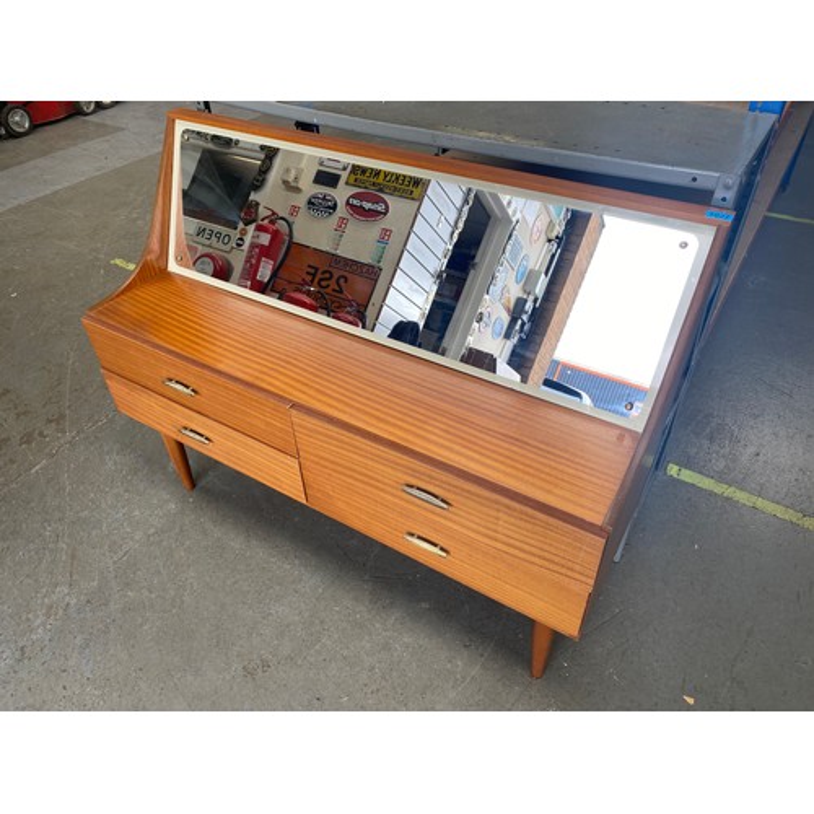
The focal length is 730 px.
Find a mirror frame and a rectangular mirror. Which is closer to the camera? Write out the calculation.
Mirror frame: at (484, 179), depth ≈ 141.0 cm
Rectangular mirror: at (446, 262), depth ≈ 155.6 cm
Depths: 141.0 < 155.6
Answer: mirror frame
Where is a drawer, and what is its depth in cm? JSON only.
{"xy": [450, 523], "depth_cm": 141.1}
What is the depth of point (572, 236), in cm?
140.7
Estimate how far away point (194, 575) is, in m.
1.92
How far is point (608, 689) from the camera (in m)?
1.68
